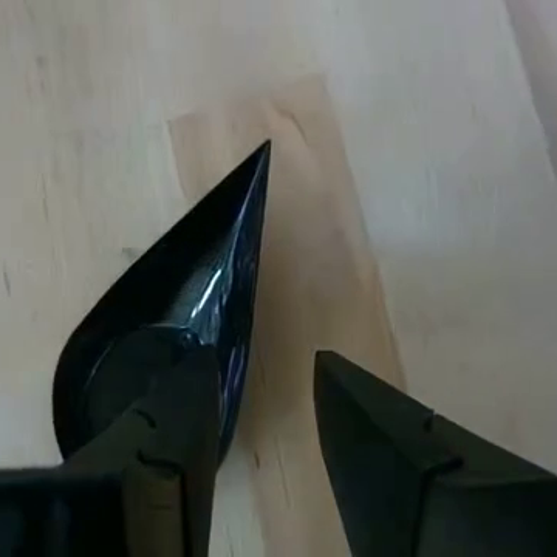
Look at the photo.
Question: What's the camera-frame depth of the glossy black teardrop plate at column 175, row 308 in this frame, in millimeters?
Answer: 119

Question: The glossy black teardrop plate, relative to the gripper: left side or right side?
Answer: left

